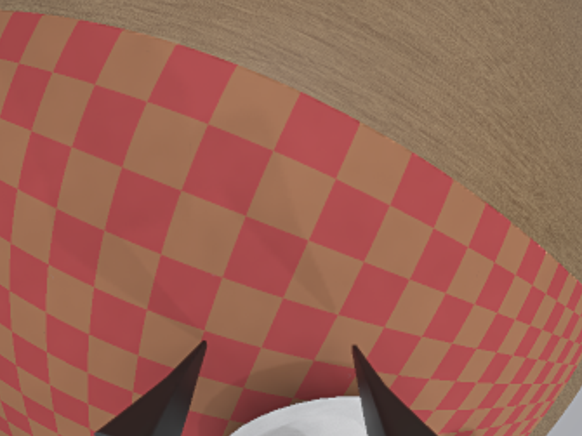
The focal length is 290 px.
Relative to pixel [292, 174], pixel [280, 40] is further back by seventy-six centimetres.
From the viewpoint of this photo, pixel [268, 61] is ninety-two centimetres away.
In this image, the depth of the plate at [318, 429] is roughly eighteen centimetres.
The estimated depth of pixel [393, 103] from the camera is one hundred one centimetres.
distance from the plate at [318, 429] to pixel [537, 251] is roughly twenty-four centimetres
The estimated distance from pixel [348, 341] to pixel [280, 40] is one hundred two centimetres.
